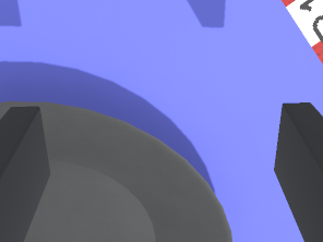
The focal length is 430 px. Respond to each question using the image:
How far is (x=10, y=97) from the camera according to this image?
0.593ft

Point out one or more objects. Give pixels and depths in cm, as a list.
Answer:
- plate [91, 212]: 20.5 cm

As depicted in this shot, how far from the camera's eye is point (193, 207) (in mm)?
189

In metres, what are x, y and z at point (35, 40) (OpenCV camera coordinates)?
(-0.050, -0.032, 0.169)

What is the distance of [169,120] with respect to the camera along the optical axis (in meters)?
0.185

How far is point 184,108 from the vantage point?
0.597 feet

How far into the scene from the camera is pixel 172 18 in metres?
0.163

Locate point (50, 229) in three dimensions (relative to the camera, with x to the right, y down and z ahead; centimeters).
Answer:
(-5.4, 5.3, 21.0)

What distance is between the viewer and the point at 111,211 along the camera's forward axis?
0.670ft

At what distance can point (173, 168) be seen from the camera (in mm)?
176

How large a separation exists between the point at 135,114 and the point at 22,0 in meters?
0.064

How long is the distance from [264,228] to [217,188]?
0.035 meters

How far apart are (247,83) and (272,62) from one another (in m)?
0.013

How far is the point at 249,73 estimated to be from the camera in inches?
6.84
